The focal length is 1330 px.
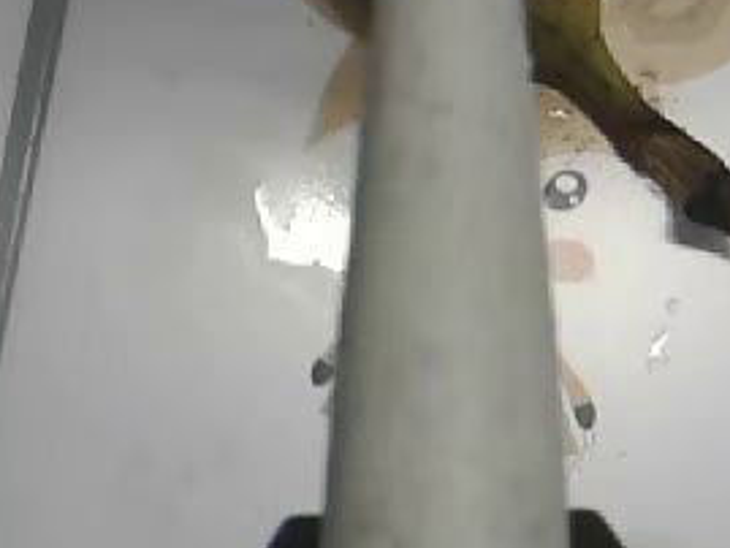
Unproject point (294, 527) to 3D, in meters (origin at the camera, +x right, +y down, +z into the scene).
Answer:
(-0.006, 0.022, 0.114)

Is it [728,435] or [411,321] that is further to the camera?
[728,435]

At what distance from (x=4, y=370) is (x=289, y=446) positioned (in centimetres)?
7.0

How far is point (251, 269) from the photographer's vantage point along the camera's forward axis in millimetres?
325

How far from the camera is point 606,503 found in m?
0.313

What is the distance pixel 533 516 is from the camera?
0.088 metres

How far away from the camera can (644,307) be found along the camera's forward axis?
320 mm

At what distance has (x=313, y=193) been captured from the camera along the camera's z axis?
12.87 inches

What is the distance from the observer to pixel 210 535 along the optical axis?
315mm

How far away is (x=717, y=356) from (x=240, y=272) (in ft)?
0.386

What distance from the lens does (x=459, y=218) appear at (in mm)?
97

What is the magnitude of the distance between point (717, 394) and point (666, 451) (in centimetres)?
1.9

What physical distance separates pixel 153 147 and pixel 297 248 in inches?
1.69

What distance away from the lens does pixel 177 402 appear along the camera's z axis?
321mm

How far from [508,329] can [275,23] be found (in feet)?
0.822

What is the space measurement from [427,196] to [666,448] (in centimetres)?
23.2

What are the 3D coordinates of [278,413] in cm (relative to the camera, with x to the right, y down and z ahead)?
(-2.1, 3.3, 31.9)

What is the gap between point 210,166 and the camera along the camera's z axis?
1.080 ft

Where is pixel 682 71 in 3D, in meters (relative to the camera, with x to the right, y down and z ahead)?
(0.079, -0.050, 0.328)

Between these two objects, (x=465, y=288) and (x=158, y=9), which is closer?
(x=465, y=288)
